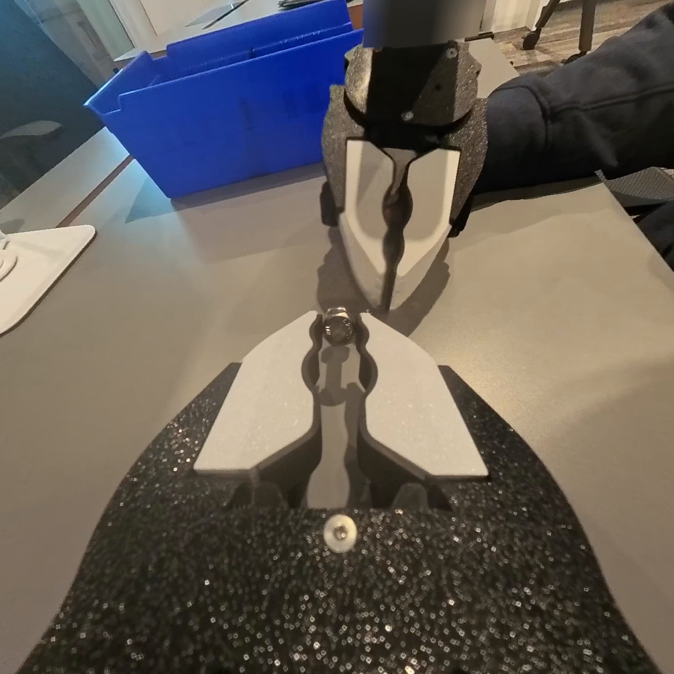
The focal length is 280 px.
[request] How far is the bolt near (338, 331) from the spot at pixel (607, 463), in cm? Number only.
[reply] 13.8
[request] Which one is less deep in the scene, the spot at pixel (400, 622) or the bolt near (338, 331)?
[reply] spot at pixel (400, 622)
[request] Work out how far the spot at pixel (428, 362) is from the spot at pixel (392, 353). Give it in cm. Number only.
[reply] 1.2
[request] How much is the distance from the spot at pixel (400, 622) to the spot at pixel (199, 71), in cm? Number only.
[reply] 59.6
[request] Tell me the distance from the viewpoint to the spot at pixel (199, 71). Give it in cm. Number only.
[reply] 40.6
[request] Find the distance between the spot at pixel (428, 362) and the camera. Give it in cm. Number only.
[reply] 9.6
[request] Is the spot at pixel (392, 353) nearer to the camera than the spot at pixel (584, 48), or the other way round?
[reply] spot at pixel (392, 353)
